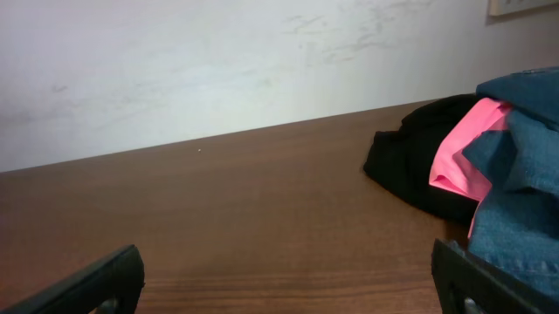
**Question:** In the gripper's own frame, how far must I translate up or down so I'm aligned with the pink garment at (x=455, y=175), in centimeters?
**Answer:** Down by 7.0 centimeters

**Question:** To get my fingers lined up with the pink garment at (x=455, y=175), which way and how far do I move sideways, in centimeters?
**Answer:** Right by 18.6 centimeters

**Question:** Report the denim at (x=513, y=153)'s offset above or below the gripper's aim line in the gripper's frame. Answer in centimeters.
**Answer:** Down by 3.4 centimeters

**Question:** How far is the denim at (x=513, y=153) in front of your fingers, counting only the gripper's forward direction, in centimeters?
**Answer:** Roughly 16.6 centimeters

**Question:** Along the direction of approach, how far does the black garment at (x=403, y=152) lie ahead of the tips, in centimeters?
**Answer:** Roughly 27.3 centimeters

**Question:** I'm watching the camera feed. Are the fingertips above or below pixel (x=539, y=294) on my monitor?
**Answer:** Above

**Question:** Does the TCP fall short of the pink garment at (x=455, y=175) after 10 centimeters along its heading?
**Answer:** Yes

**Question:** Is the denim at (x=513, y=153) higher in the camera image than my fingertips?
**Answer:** Yes

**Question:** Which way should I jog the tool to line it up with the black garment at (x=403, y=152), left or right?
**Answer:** Right

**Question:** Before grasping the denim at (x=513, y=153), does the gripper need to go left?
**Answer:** No

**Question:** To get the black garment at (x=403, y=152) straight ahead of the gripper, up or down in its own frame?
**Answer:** Down

